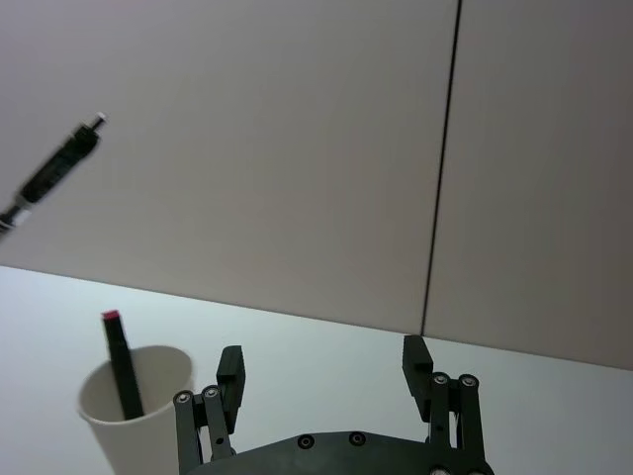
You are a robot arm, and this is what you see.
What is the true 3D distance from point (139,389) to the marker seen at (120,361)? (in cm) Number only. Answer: 4.4
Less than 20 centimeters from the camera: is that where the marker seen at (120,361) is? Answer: No.
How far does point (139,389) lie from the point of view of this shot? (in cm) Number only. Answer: 36.5
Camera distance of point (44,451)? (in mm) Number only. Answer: 395
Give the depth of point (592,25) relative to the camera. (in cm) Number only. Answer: 41.1
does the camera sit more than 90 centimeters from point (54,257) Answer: No.
